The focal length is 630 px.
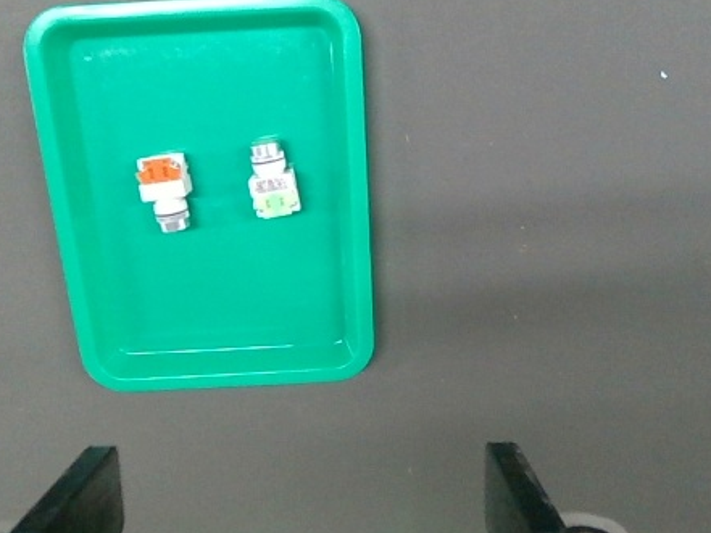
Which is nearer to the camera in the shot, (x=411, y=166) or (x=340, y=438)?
(x=411, y=166)

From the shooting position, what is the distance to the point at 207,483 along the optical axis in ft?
2.088

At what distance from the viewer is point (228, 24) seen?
19.36 inches

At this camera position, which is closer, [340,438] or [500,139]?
[500,139]

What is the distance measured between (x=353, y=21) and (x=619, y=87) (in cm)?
23.4

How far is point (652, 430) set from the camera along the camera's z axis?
24.95 inches

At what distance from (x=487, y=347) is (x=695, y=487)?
28.0cm

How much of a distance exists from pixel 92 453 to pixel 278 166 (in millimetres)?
390

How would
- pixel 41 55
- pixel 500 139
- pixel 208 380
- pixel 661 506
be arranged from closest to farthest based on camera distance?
pixel 41 55 → pixel 500 139 → pixel 208 380 → pixel 661 506

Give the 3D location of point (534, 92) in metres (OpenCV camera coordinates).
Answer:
(0.151, -0.147, 0.526)

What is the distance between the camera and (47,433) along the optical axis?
613mm

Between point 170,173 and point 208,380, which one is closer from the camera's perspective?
point 170,173

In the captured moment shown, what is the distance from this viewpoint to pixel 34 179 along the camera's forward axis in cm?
53.5

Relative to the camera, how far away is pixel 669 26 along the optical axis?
51.2 cm

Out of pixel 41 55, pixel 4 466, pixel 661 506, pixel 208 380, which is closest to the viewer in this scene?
pixel 41 55

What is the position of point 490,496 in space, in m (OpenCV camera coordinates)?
(0.032, 0.054, 0.147)

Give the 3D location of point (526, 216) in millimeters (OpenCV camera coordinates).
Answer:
(152, -45, 560)

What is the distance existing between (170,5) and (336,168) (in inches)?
7.23

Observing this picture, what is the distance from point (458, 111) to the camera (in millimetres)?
529

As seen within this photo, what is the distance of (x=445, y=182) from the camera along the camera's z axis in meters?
0.548

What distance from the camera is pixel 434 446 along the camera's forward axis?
24.84 inches

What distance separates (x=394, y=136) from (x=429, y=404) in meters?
0.263

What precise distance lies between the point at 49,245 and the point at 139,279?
8.5cm
